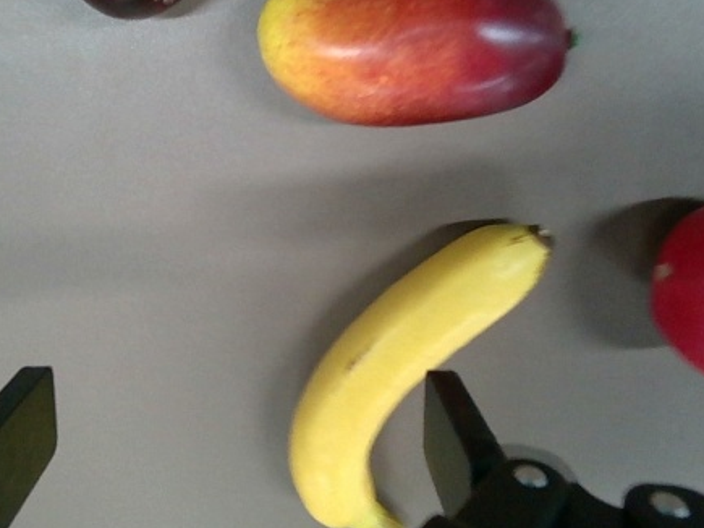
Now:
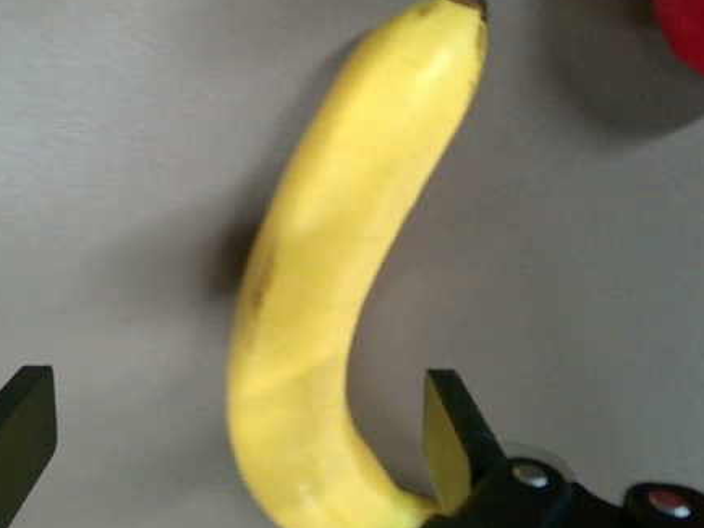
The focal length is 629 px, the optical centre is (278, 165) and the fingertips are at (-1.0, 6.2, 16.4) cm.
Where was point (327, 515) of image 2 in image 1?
[331, 499]
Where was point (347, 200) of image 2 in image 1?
[425, 330]
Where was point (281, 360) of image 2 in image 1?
[348, 405]
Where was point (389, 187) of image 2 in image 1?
[451, 331]
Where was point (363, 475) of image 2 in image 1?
[361, 483]
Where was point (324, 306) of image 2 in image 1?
[385, 384]
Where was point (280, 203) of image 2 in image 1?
[381, 312]
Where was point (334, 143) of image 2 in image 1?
[431, 295]
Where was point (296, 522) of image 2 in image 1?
[312, 496]
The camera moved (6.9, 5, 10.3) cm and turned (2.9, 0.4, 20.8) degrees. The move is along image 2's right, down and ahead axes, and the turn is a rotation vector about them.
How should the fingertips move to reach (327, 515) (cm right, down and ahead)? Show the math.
Same point in image 1: (331, 499)
Lens distortion: small
Corrected for the turn = (331, 499) rotated by (-2.9, -0.4, -20.8) degrees = (452, 498)
Parallax in x = 452 - 327 = 125 px
Pixels from centre = 452 - 278 = 174 px
Depth = (focal length × move right - pixels from centre × move ahead) / parallax = (629 × 6.9 - 174 × 10.3) / 125 = (4340.1 - 1792.2) / 125 = 2547.9 / 125 = 20.4 cm
Right of the camera = (x - centre x) × depth / focal length = (327 - 278) × 20.4 / 629 = 1.6 cm
Down from the camera = (y - centre y) × depth / focal length = (515 - 165) × 20.4 / 629 = 11.4 cm
From the fingertips = (right, down, depth) - fingertips = (1.6, 11.4, 20.4) - (-1.0, 6.2, 16.4) = (2.6, 5.2, 4.0) cm
Would closing now pinch that exact spot? no
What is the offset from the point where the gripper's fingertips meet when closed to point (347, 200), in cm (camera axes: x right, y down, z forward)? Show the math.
Same point in image 1: (425, 330)
Lens distortion: small
Corrected for the turn = (425, 330) rotated by (-2.9, -0.4, -20.8) degrees = (477, 300)
Parallax in x = 477 - 347 = 130 px
Pixels from centre = 477 - 278 = 199 px
Depth = (focal length × move right - pixels from centre × move ahead) / parallax = (629 × 6.9 - 199 × 10.3) / 130 = (4340.1 - 2049.7) / 130 = 2290.4 / 130 = 17.6 cm
Right of the camera = (x - centre x) × depth / focal length = (347 - 278) × 17.6 / 629 = 1.9 cm
Down from the camera = (y - centre y) × depth / focal length = (200 - 165) × 17.6 / 629 = 1.0 cm
From the fingertips = (right, down, depth) - fingertips = (1.9, 1.0, 17.6) - (-1.0, 6.2, 16.4) = (2.9, -5.2, 1.2) cm
Would closing now pinch that exact spot? no
